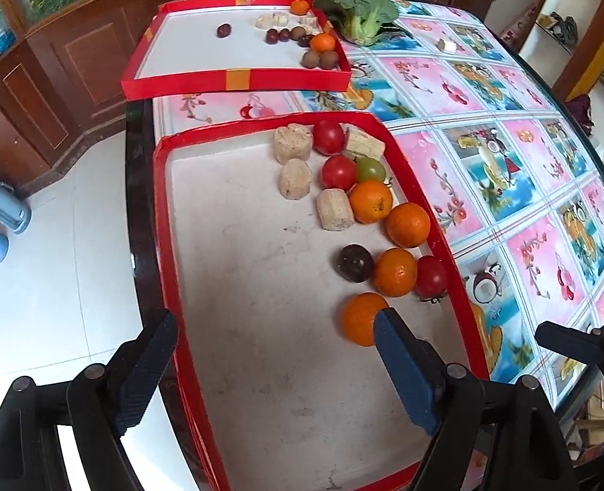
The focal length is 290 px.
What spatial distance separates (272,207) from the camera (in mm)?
229

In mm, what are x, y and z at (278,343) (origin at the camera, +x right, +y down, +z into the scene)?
(-15, 68, 190)

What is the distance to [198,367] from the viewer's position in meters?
0.174

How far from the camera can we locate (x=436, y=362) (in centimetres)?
8.0

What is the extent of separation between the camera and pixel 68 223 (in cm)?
97.5

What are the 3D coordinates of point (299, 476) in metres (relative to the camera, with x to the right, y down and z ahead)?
(0.003, 0.161, 0.154)

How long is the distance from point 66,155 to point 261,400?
59.39 inches

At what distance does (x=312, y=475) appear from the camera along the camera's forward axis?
6.11 inches

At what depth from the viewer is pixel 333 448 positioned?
16.6 cm

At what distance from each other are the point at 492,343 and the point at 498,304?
3.8 centimetres

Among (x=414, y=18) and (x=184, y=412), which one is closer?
(x=184, y=412)

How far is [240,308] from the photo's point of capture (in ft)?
0.641

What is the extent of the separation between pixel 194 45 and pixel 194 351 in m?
0.383

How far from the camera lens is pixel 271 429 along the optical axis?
16.6 cm

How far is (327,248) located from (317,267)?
1.7 cm

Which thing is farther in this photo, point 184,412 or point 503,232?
point 503,232

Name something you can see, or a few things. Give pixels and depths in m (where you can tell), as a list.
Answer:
- green tomato (370, 168): 0.233 m
- green leafy vegetable (360, 15): 0.304 m
- flowery fruit-print cloth (524, 170)
- dark plum (355, 262): 0.198 m

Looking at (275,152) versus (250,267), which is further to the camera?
(275,152)
